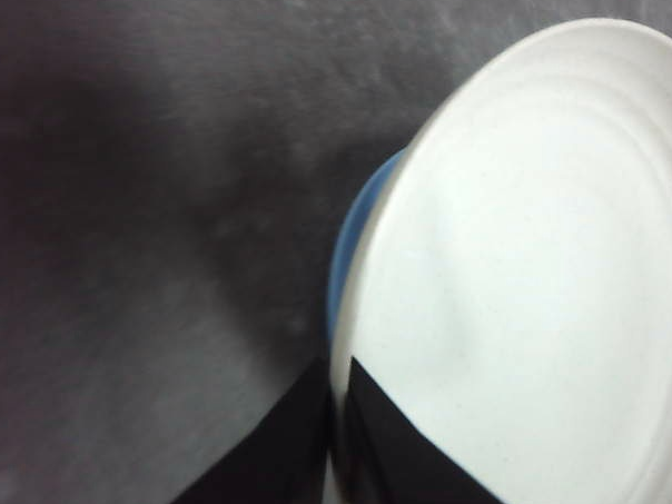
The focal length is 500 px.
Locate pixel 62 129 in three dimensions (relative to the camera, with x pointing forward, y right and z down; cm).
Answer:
(21.9, -11.7, -5.3)

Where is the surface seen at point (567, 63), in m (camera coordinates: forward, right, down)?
(0.159, 0.073, -0.059)

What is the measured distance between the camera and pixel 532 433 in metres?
0.17

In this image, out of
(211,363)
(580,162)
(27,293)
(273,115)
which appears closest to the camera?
(580,162)

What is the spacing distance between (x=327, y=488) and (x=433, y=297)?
6.4 centimetres

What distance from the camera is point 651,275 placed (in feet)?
0.65

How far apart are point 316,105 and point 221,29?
0.06 metres

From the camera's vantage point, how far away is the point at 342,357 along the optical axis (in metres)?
0.11

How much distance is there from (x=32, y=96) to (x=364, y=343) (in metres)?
0.18

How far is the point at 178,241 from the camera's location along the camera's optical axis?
230 mm

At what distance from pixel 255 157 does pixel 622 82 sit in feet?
0.53

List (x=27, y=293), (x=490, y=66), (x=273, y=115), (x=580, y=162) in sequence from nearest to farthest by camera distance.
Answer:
(x=490, y=66), (x=580, y=162), (x=27, y=293), (x=273, y=115)

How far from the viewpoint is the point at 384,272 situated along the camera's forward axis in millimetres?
143

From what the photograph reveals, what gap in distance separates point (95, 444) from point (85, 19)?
0.19m

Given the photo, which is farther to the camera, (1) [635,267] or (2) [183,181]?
(2) [183,181]

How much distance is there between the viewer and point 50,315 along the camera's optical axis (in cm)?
20.2

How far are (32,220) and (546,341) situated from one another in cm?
20.2

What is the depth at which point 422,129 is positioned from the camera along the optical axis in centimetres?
14.2

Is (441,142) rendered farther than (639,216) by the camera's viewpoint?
No

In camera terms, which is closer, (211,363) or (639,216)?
(639,216)

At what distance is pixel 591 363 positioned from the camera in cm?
18.1

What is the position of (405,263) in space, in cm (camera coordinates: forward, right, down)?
(14.7, 2.0, 0.3)

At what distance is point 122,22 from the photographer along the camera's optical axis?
23.9 centimetres
